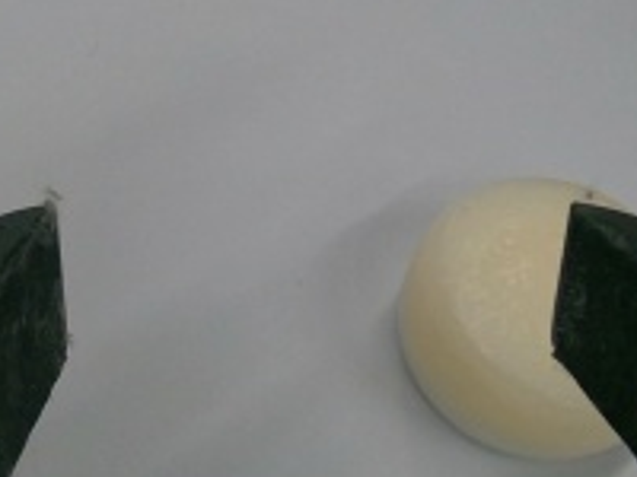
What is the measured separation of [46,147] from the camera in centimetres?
20.7

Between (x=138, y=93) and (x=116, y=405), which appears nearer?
(x=116, y=405)

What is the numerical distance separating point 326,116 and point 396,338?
81 mm

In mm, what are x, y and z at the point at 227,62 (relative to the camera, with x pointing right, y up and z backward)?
(-32, 62, -238)

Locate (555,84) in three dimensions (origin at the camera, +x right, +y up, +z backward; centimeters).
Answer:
(8.3, 5.5, -25.4)

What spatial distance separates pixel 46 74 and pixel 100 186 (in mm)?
52

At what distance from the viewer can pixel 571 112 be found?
24.7 cm

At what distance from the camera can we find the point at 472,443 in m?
0.177

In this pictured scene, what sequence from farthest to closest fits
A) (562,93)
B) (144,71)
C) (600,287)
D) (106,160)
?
(562,93)
(144,71)
(106,160)
(600,287)

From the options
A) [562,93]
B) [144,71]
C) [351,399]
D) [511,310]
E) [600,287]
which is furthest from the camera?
[562,93]

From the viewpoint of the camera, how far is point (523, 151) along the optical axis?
0.767ft

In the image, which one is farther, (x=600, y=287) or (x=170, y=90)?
(x=170, y=90)

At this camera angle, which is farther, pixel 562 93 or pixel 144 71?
pixel 562 93

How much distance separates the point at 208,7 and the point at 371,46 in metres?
0.062

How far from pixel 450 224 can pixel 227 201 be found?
6.9 cm

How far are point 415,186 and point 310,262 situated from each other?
4.5cm

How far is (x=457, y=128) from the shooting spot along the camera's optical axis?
235 mm

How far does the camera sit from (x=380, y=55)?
0.250 m

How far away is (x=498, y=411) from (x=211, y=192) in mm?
102

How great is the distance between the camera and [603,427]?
15.5cm

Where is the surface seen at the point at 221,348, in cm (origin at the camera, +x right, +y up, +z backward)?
(-2.6, -2.8, -18.0)

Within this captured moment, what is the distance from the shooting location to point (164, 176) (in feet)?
0.681

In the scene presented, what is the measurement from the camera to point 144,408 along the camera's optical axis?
169 millimetres
